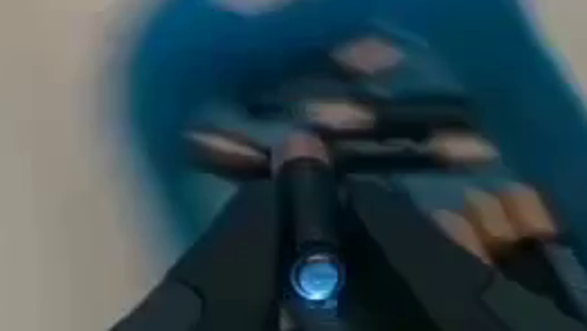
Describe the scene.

A dark gripper reaches over a blue container holding several dark and tan items. The container rests on a pale beige surface, and the picture is too blurred to identify most of the contents.

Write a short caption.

A blurry view from above of a dark gripper over a container of assorted items.

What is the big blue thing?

It looks like a blue tray or bin with several items in it.

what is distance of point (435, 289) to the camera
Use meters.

0.074 m.

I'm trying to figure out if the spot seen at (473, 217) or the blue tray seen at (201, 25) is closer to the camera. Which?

The blue tray.

